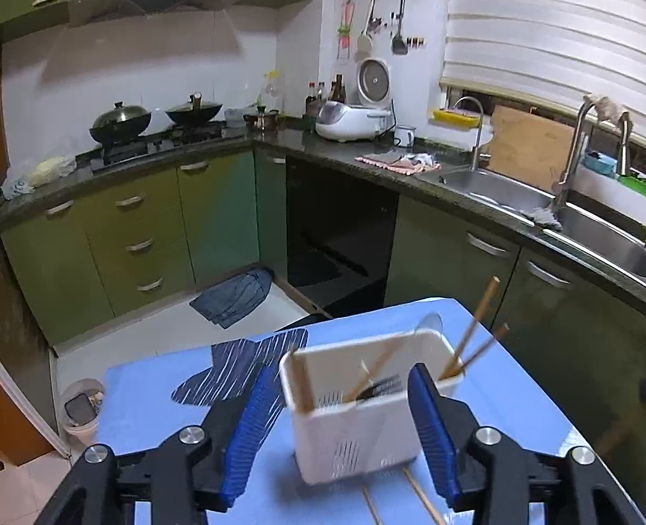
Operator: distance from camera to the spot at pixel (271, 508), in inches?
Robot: 10.8 inches
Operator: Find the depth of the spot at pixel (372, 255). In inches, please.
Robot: 46.5 inches
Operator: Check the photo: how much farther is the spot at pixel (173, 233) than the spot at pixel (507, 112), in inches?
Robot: 14.7 inches
